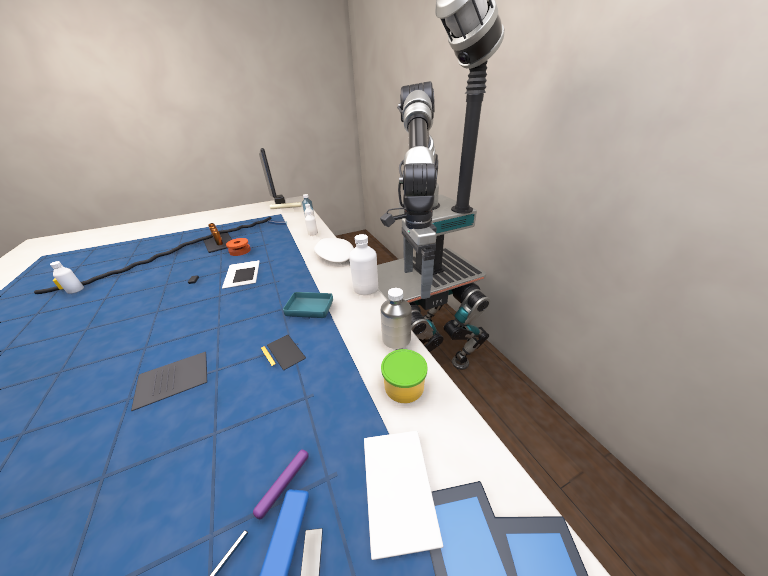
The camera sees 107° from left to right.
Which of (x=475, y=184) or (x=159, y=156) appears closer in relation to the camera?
(x=475, y=184)

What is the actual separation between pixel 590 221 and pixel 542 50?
677 mm

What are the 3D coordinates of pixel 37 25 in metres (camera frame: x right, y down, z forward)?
(-2.206, -1.671, 1.824)

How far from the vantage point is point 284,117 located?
2613 mm

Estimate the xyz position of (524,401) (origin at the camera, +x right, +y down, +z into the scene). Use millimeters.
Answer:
(739, 597, 1507)

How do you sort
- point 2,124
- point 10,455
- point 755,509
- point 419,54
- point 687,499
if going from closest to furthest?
point 10,455 < point 755,509 < point 687,499 < point 419,54 < point 2,124

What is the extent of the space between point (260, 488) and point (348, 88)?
3.137 m

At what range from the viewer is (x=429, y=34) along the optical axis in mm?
1622

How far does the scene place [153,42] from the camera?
2062 millimetres

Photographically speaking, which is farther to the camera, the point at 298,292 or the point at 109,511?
the point at 298,292

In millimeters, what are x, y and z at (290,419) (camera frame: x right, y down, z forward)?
(-220, 310, 675)

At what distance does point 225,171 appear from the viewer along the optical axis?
103.49 inches

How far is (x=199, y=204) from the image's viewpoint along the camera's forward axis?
8.764 feet

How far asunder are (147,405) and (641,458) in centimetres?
174.3

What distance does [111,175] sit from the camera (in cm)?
231.9

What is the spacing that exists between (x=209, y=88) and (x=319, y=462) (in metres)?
2.903

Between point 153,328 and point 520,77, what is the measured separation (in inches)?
67.26

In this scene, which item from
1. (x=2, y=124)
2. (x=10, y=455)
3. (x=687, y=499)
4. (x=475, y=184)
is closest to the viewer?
(x=10, y=455)

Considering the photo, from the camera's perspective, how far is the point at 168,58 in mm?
2132

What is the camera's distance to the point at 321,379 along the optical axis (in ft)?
2.516

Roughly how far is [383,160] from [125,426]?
2.485 metres

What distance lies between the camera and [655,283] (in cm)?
96.1
